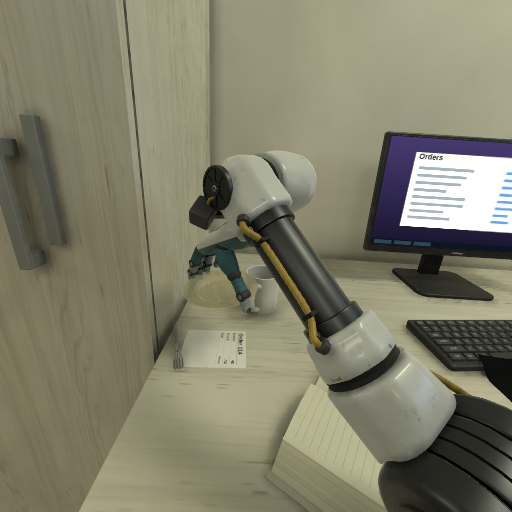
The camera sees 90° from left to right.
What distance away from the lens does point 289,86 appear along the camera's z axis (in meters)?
0.777

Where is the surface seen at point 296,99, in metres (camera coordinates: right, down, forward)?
(0.126, -0.488, 0.789)

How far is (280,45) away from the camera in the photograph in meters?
0.741

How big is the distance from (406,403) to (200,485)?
249mm

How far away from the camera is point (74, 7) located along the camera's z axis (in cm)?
28.8

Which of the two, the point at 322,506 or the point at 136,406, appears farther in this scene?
the point at 136,406

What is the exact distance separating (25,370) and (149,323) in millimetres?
280

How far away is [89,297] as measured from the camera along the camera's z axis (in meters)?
0.425

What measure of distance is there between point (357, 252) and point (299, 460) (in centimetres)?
79.7

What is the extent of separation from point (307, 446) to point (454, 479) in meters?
0.186

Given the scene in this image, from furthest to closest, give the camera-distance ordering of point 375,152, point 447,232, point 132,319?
point 375,152, point 447,232, point 132,319

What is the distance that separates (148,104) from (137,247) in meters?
0.214

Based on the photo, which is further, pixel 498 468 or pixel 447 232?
pixel 447 232

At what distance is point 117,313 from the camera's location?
0.436m

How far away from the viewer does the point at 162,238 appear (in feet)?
1.535

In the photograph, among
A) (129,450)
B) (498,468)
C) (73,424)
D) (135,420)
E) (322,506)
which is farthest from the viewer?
(73,424)

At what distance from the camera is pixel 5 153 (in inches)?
12.81

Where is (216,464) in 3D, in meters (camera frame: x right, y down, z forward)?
(-0.047, 0.247, 0.299)

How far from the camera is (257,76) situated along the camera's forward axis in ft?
2.524

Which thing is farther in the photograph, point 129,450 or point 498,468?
point 129,450

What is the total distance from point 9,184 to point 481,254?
3.496 feet

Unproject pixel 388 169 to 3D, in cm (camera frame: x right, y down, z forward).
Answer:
(35.2, -23.0, 67.1)

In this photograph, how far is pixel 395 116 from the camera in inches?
31.52
